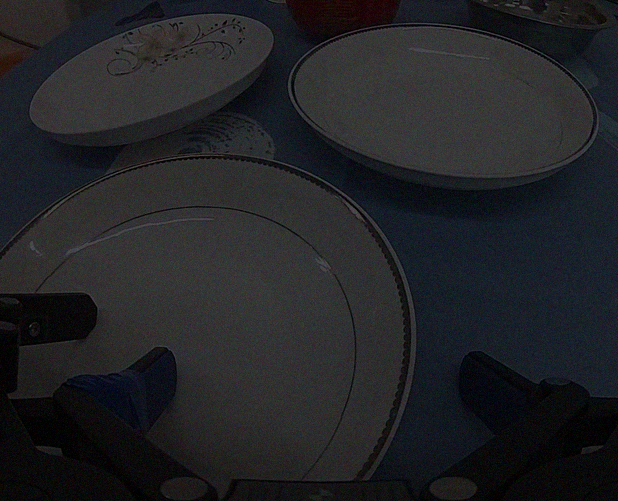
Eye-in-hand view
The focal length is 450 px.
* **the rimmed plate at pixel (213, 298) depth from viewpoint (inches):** 6.9
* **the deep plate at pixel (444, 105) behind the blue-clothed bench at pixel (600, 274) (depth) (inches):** 3.3
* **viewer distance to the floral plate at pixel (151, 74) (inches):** 12.8
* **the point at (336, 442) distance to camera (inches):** 5.0
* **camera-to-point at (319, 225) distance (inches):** 7.0
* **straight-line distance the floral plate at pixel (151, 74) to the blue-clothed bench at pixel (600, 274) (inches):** 13.0
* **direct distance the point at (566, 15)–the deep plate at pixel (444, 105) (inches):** 7.8
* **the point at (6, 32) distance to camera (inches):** 24.8
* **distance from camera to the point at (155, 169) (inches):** 7.9
